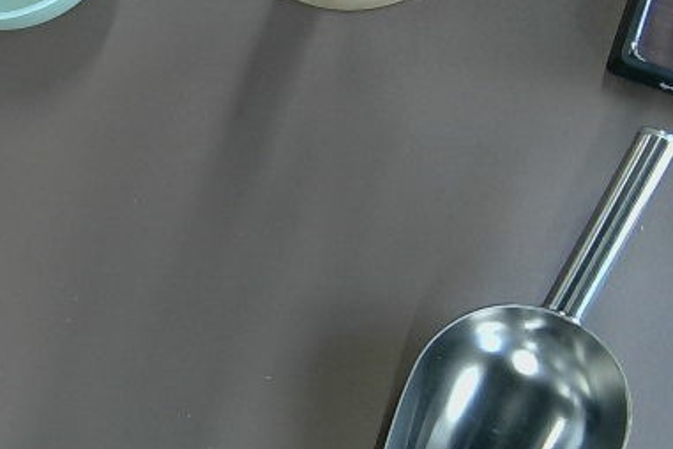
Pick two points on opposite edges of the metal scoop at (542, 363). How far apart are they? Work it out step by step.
True size ~ 8.1 cm
Opposite edges: (470, 313), (627, 422)
Size in pixels = sqrt((627 - 470)**2 + (422 - 313)**2) = 191 px
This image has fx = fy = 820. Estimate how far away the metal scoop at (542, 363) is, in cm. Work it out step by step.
Distance from the camera = focal length * true size / size in pixels = 820 * 8.1 / 191 = 34.8 cm
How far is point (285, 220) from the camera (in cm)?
42.0
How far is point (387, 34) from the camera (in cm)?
43.2
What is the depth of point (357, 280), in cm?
41.3
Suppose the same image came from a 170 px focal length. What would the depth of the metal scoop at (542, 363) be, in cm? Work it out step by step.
Distance from the camera = focal length * true size / size in pixels = 170 * 8.1 / 191 = 7.2 cm
